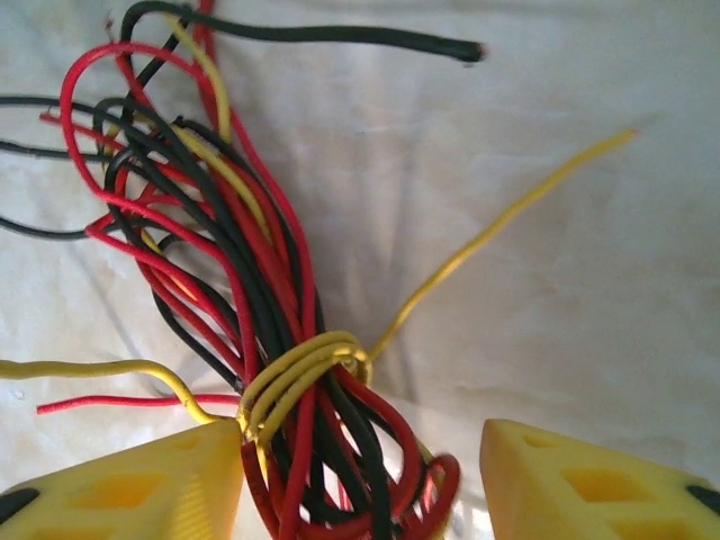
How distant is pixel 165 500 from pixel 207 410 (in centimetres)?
10.0

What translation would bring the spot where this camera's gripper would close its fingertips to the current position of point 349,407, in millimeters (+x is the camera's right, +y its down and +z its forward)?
(-3, -6, 3)

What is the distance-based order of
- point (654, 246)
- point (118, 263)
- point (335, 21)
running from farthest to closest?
point (118, 263) > point (335, 21) > point (654, 246)

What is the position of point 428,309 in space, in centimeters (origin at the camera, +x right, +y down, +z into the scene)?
(2.0, 1.0, 13.0)

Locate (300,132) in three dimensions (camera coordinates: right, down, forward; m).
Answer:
(-0.019, -0.046, 0.143)

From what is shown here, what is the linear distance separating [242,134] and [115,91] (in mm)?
66

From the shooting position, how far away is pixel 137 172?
0.137 m

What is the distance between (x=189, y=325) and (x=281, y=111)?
0.081 m

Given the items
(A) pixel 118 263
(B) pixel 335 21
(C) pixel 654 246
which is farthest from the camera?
(A) pixel 118 263

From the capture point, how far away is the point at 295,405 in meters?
0.095

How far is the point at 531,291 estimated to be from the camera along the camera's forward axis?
0.120m

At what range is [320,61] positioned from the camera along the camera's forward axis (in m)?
0.141

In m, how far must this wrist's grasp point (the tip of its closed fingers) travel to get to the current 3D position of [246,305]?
0.046

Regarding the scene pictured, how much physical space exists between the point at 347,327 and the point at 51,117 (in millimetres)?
153

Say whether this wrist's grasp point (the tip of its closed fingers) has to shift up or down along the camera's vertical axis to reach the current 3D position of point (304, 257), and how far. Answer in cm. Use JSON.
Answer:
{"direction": "up", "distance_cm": 4.0}

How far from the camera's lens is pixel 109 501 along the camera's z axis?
0.067 meters

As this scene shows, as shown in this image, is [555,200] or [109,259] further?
[109,259]

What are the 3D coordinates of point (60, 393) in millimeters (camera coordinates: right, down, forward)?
(-125, 49, 182)

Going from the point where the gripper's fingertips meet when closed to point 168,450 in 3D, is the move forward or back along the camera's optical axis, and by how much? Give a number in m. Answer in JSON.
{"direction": "back", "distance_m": 0.018}

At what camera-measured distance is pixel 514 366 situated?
0.399 ft

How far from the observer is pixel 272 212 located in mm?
124

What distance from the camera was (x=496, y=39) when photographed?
0.403 feet

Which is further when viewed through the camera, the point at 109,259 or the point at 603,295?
the point at 109,259

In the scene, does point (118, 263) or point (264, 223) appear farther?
point (118, 263)

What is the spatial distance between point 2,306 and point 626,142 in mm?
245

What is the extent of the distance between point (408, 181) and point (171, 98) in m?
0.096

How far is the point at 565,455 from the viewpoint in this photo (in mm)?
74
